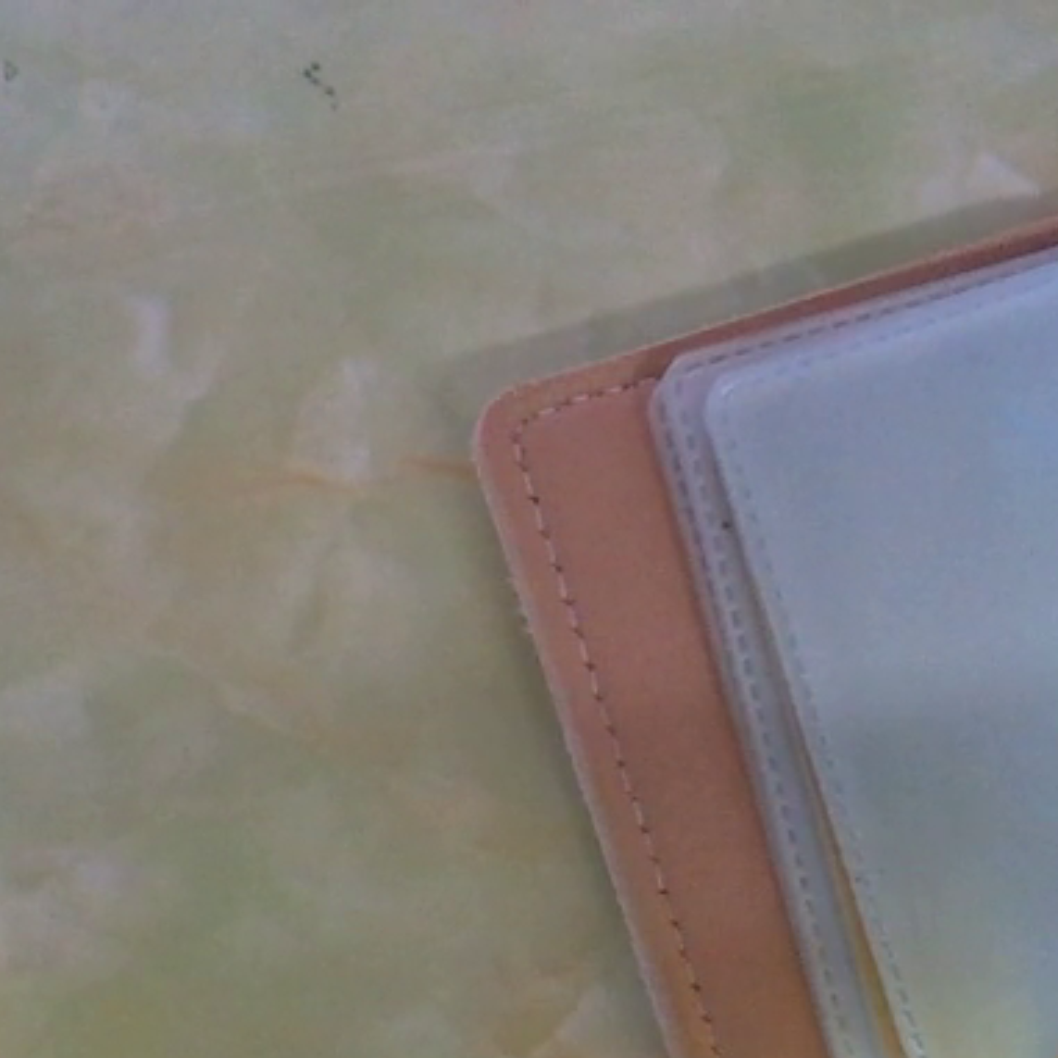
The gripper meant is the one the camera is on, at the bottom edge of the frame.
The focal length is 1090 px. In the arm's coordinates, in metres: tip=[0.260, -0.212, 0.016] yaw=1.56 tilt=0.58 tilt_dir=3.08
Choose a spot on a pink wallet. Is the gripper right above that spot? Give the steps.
Pink wallet: pixel (565, 445)
Going straight down, the gripper lands at: (511, 994)
Gap right in the image ≈ 0.004 m
Gap up in the image ≈ 0.050 m
Image right, in the arm's axes = (cos(yaw), sin(yaw)) = (cos(1.56), sin(1.56)) = (0.011, 1.000)
Image up, in the arm's axes = (-sin(yaw), cos(yaw)) = (-1.000, 0.011)
Move = gap right * image right + gap up * image up = 0.004 * (0.011, 1.000) + 0.050 * (-1.000, 0.011) = (-0.050, 0.005) m
Target = tip + move = (0.260, -0.212) + (-0.050, 0.005) = (0.210, -0.207) m
Length of the move = sqrt((-0.050)^2 + 0.005^2) = 0.050 m
Lined up (within 0.02 m)? 0.050 >= 0.02, so no
